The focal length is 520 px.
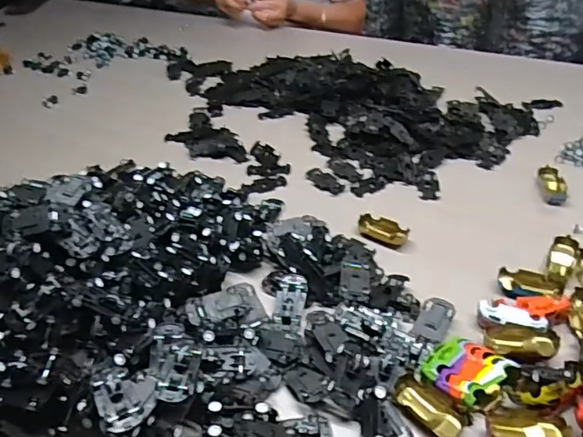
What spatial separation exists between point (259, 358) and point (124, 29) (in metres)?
1.10

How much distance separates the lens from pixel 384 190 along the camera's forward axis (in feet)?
2.34

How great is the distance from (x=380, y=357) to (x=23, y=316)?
1.103 feet

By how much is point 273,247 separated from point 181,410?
0.24 meters

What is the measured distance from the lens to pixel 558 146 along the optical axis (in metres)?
0.78

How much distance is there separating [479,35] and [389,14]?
17.23 inches

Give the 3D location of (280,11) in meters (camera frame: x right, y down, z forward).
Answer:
(-0.025, -0.490, 1.229)

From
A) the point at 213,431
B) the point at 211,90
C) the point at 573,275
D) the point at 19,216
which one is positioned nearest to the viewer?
the point at 213,431

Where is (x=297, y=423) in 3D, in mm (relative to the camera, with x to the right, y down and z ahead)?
(5, 173, 436)

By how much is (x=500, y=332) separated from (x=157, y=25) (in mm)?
1166

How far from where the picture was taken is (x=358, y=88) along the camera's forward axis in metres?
0.89

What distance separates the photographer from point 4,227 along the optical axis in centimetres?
52.0

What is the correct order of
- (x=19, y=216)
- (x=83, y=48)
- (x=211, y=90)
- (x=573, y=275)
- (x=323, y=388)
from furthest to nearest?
1. (x=83, y=48)
2. (x=211, y=90)
3. (x=573, y=275)
4. (x=19, y=216)
5. (x=323, y=388)

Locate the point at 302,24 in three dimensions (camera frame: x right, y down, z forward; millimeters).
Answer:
(29, -492, 1320)

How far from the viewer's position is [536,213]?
0.67 metres

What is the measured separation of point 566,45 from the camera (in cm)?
205.9

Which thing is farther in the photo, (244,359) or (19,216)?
(19,216)

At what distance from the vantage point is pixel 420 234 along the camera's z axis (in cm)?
63.9

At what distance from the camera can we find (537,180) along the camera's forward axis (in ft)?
2.32

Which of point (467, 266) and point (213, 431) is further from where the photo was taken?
point (467, 266)

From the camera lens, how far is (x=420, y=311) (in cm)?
53.2

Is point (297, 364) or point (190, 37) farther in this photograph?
point (190, 37)

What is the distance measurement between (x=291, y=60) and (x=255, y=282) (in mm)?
584
